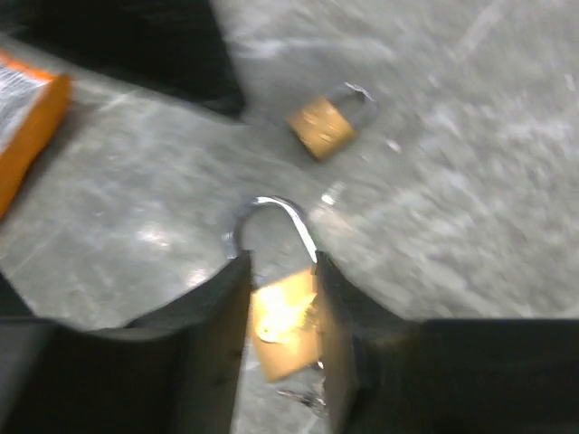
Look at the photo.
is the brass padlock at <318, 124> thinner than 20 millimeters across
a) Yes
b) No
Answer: b) No
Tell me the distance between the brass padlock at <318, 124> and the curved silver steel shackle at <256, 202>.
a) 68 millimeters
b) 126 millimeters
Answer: a) 68 millimeters
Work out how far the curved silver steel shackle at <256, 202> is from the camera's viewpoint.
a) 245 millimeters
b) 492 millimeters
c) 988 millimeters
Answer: a) 245 millimeters
